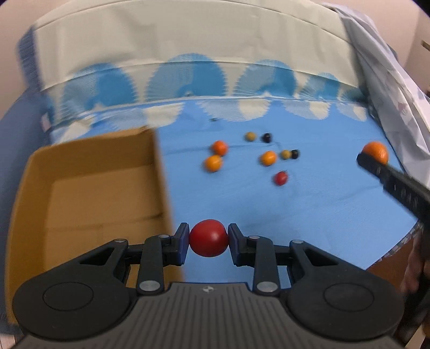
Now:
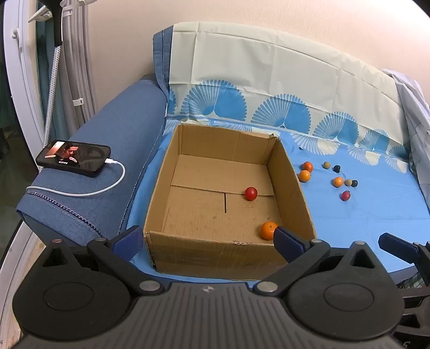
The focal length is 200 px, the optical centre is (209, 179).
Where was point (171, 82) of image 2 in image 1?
[43, 88]
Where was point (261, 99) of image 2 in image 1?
[151, 69]
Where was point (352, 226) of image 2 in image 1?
[292, 226]
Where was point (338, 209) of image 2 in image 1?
[269, 202]
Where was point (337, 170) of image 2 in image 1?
[268, 140]
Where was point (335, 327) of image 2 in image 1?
on the gripper
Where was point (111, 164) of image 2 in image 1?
out of view
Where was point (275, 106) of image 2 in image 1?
[171, 73]
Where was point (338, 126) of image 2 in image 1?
[266, 78]
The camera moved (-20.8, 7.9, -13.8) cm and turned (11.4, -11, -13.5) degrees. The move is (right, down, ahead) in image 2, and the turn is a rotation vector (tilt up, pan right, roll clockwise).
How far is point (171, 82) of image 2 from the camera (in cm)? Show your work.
Match in image 1: (43, 88)
Lens distortion: too large to triangulate
Depth ≈ 70.4 cm
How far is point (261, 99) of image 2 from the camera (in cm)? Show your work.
Match in image 1: (151, 69)
Lens distortion: too large to triangulate
Depth ≈ 74.0 cm
